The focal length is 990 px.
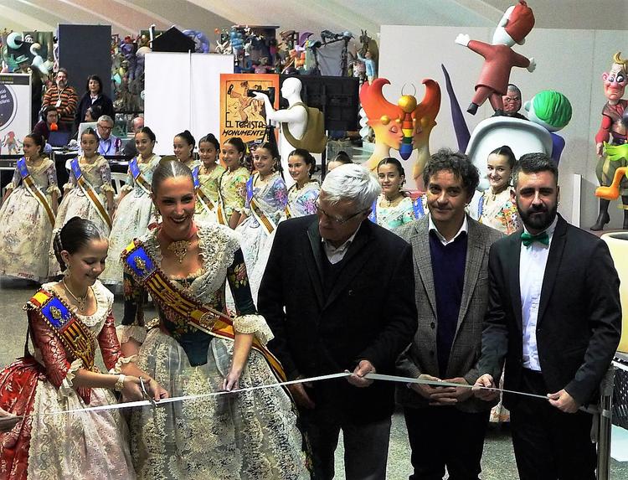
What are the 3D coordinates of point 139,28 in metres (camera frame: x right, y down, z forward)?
(-2.70, -3.26, 15.33)

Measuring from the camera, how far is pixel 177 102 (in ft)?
30.4

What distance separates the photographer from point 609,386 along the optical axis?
281cm

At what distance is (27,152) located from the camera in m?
8.44

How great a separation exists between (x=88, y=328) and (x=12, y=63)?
39.3 ft

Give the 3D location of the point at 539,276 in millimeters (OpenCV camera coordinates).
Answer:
(655, 107, 2875)

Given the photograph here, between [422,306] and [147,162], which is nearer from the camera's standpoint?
[422,306]

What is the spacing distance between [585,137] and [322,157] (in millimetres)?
2327

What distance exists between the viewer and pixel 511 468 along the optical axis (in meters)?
4.32

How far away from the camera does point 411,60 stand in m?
8.57

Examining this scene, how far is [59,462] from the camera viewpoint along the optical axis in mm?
2828

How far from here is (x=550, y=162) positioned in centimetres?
287

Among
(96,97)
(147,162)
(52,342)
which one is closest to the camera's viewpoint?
(52,342)

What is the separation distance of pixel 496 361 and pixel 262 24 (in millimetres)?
11699

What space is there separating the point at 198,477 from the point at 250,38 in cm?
1100

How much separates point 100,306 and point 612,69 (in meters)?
6.44

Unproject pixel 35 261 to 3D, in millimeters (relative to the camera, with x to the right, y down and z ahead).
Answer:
(-2413, 189, 8586)

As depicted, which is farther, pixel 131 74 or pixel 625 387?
pixel 131 74

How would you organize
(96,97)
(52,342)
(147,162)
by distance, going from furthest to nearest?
(96,97) → (147,162) → (52,342)

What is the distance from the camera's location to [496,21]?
9164mm

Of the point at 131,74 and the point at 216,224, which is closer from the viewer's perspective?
the point at 216,224

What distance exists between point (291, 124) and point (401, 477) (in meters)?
4.74

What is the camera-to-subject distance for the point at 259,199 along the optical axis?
6.60 meters
